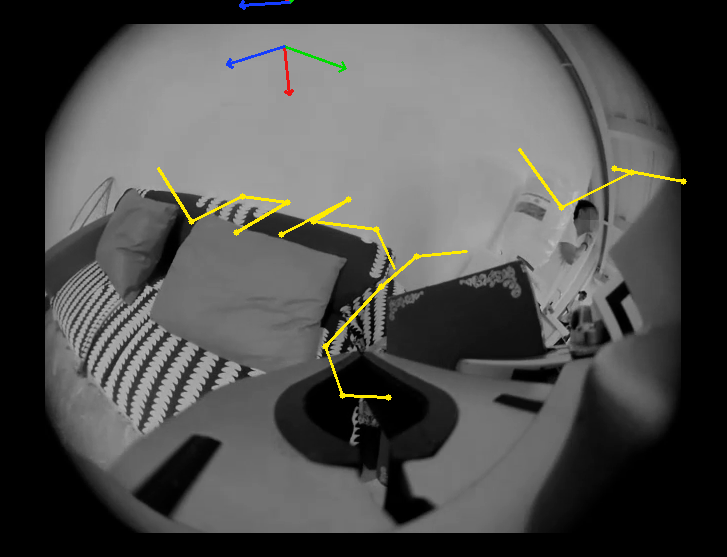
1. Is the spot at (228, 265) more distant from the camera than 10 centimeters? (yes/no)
Yes
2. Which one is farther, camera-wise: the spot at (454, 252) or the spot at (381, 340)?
The spot at (454, 252)
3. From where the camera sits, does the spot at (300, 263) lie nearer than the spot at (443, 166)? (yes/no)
Yes
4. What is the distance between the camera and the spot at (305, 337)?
31.8 centimeters
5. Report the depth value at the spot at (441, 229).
56.9 centimeters
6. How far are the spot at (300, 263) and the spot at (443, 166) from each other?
59.4 centimeters
